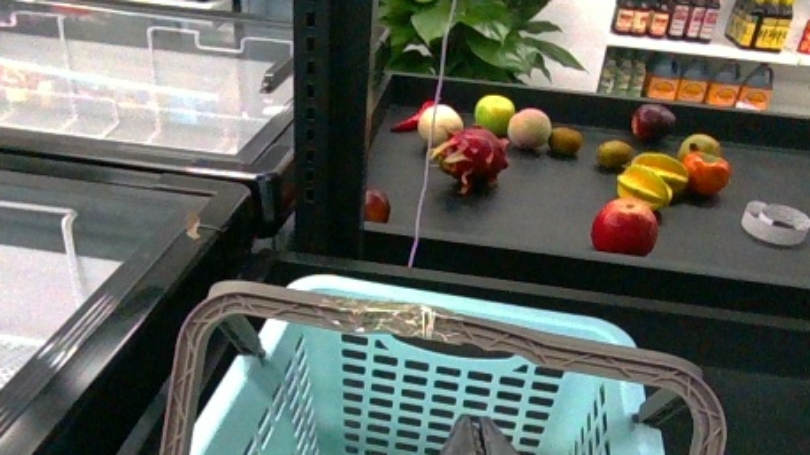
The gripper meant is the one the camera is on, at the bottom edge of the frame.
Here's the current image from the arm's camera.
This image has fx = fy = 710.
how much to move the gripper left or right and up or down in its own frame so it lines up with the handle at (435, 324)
right 1 centimeter and down 12 centimeters

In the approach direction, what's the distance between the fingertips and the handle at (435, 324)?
22 centimeters

